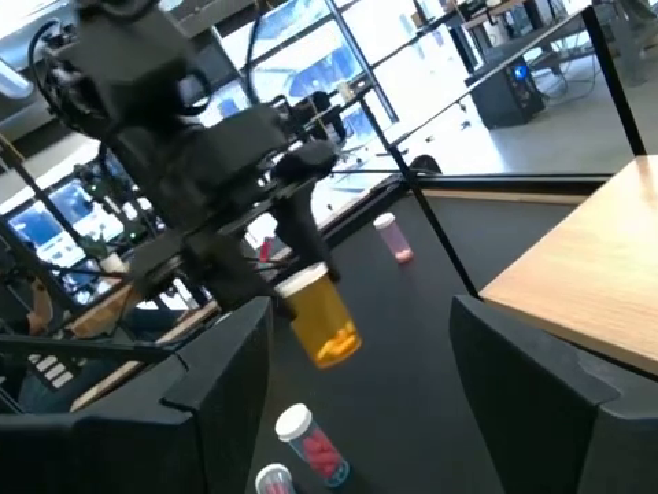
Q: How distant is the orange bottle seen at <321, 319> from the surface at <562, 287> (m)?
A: It comes to 0.16 meters.
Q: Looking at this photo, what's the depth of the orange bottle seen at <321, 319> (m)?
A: About 0.31 meters from the camera.
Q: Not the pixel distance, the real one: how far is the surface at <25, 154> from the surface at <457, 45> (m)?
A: About 3.51 meters.
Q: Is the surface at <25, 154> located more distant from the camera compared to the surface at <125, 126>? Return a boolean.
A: True
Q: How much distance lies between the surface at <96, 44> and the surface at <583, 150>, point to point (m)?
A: Close to 2.69 meters.
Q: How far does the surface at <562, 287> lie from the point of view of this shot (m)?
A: Approximately 0.29 meters.
